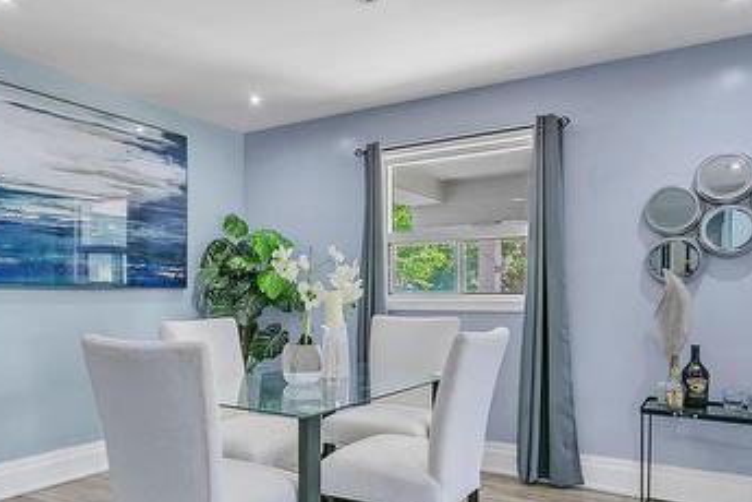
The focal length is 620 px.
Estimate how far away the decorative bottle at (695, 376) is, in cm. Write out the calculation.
Edges: (695, 343), (695, 409)
Real span ≈ 33.8 cm
Span in the image = 409 − 343 = 66 px
Depth = focal length × real span / span in the image = 620 × 33.8 / 66 = 317.5 cm
